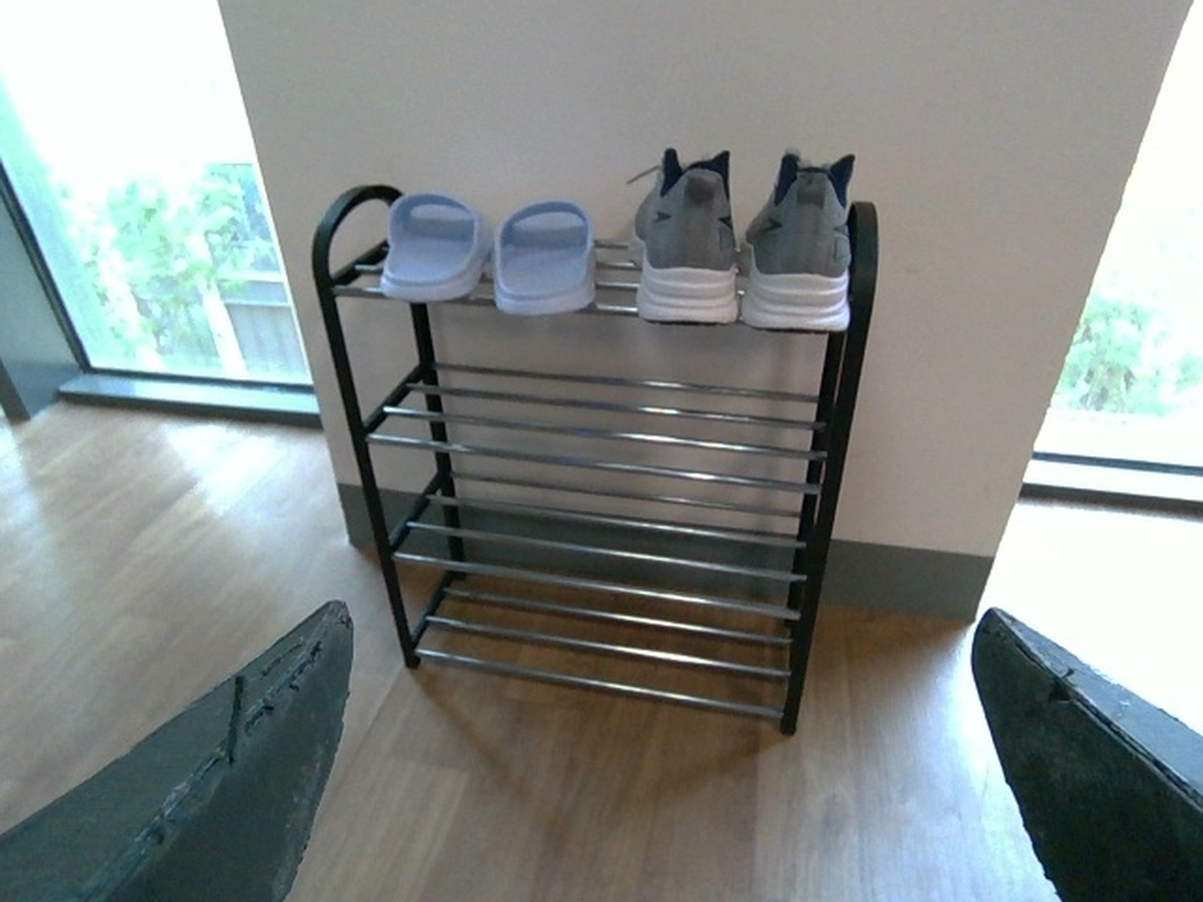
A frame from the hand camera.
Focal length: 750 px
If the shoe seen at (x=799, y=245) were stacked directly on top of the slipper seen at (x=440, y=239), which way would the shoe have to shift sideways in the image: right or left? left
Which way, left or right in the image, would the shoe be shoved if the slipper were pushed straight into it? right
